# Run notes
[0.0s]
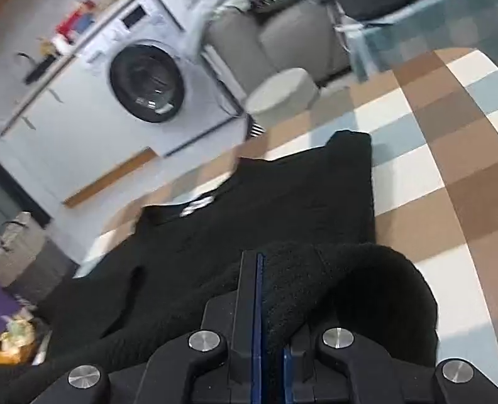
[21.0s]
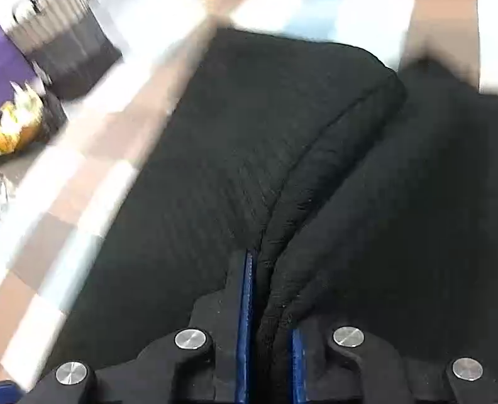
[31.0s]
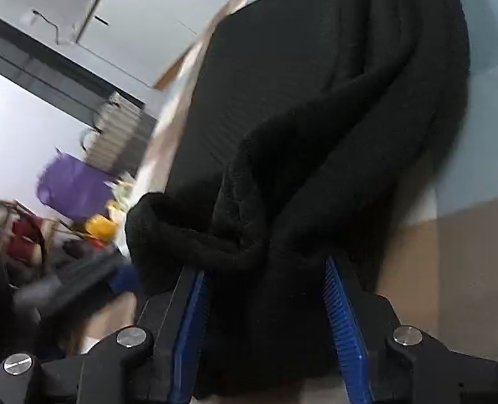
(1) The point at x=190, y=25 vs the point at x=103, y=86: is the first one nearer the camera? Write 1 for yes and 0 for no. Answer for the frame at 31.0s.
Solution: 1
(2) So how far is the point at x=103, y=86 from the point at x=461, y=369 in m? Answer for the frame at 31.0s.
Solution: approx 3.63 m
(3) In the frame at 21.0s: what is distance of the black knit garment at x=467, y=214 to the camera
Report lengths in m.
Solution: Looks like 0.16 m.
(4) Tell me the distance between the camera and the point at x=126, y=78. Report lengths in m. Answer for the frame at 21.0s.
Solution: That's 0.38 m.
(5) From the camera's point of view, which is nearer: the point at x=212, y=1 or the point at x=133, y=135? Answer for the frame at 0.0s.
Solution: Going with the point at x=212, y=1.
